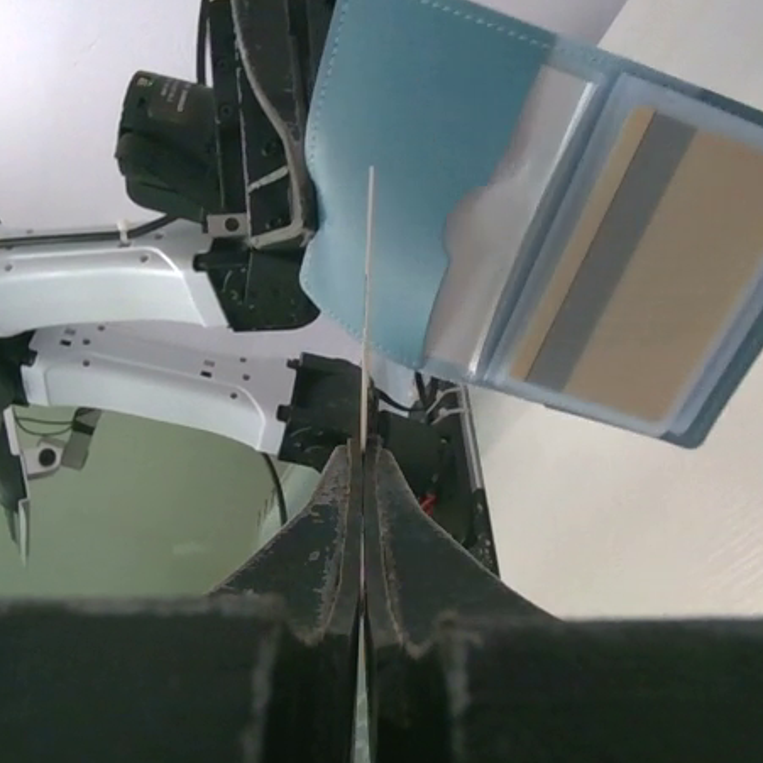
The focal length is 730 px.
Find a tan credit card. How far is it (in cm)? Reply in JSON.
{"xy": [691, 202], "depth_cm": 17.5}
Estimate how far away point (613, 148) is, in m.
0.172
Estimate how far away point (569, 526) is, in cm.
44.8
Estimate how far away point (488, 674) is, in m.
0.031
